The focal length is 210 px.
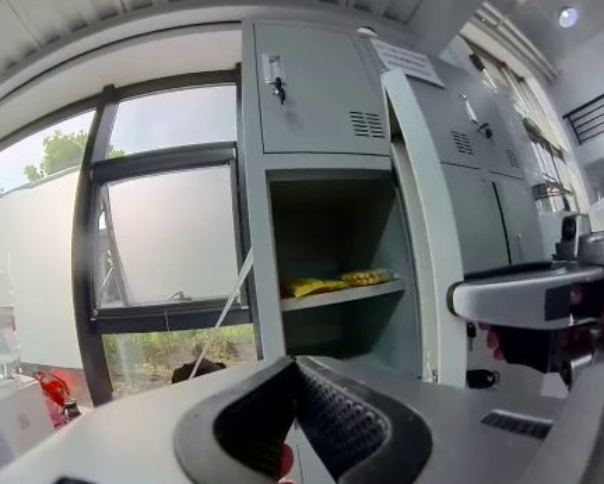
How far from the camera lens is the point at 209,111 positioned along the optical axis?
3.581 ft

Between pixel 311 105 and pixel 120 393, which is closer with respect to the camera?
pixel 311 105

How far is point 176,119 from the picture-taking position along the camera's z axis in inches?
41.50

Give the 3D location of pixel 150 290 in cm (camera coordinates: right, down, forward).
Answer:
(-81.6, 25.3, 96.0)

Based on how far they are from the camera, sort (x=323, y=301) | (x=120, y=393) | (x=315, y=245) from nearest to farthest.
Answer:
(x=323, y=301)
(x=315, y=245)
(x=120, y=393)

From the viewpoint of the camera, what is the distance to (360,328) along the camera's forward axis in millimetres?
587

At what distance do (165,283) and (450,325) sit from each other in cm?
120.0

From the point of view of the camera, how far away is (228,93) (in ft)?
3.717

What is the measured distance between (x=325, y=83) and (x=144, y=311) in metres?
1.127

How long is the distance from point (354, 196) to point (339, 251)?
0.734 feet

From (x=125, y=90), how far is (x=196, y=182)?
95.7 centimetres

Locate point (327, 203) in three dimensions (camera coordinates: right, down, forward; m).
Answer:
(0.069, -0.102, 0.555)

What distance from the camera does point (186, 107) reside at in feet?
3.548

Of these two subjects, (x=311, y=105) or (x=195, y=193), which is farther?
(x=195, y=193)

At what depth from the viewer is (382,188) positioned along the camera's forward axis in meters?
0.430

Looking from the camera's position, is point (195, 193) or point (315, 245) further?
point (195, 193)

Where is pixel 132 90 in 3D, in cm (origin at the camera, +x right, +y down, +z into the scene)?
(-112.9, -106.0, 101.5)

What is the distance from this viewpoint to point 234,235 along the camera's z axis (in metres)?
1.065

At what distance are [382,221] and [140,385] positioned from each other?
1.409 meters

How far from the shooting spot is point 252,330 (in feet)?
3.132

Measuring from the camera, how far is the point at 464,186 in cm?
41.7

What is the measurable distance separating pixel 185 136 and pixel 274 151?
1.041 meters

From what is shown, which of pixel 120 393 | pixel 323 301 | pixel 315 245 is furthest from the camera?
pixel 120 393
